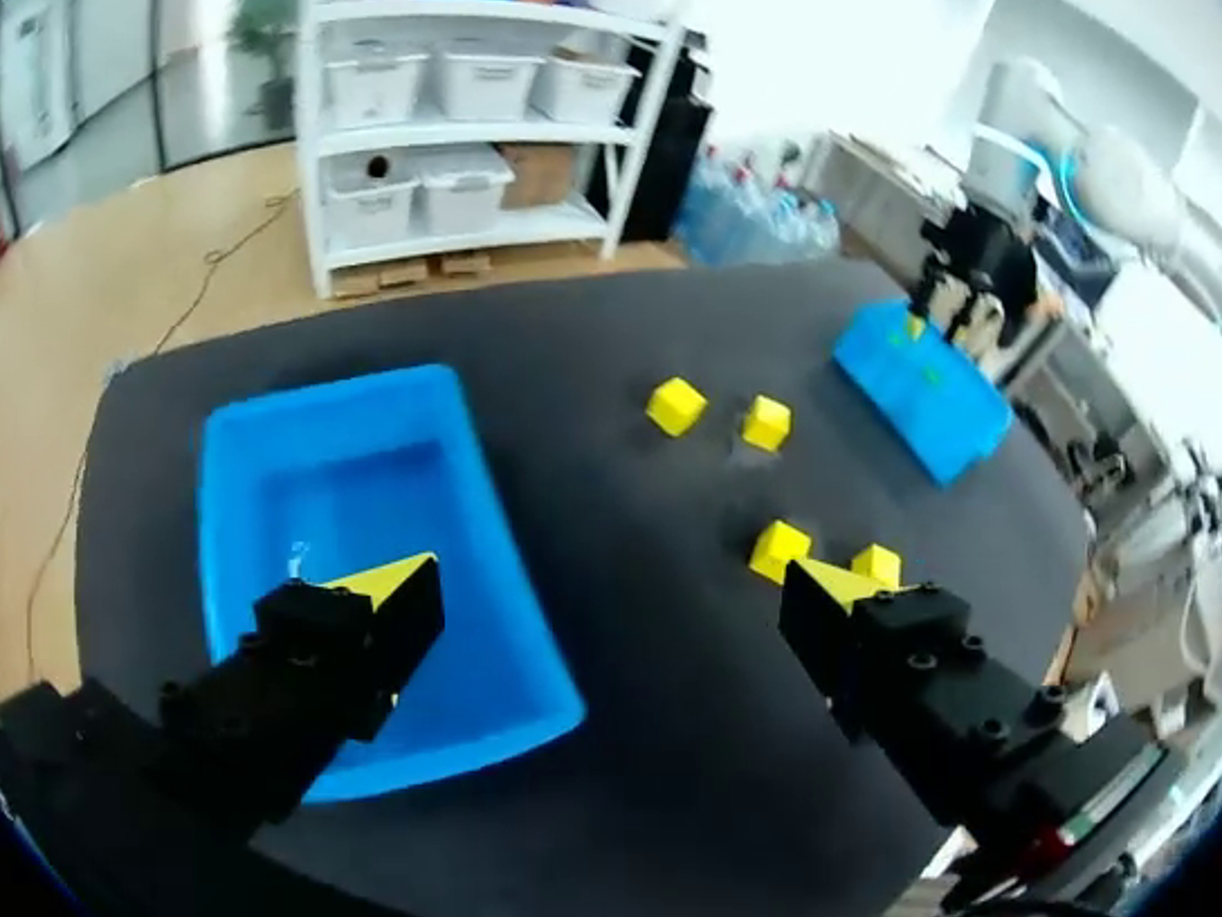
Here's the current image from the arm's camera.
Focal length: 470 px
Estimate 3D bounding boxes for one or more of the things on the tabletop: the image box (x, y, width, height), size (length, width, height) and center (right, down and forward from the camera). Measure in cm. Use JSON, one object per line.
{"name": "yellow cube", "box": [647, 378, 61, 58], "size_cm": [3.9, 3.1, 3.0], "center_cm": [5.3, -4.0, 39.3]}
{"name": "yellow cube", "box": [744, 396, 47, 56], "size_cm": [4.0, 3.1, 3.0], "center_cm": [13.6, -2.7, 40.8]}

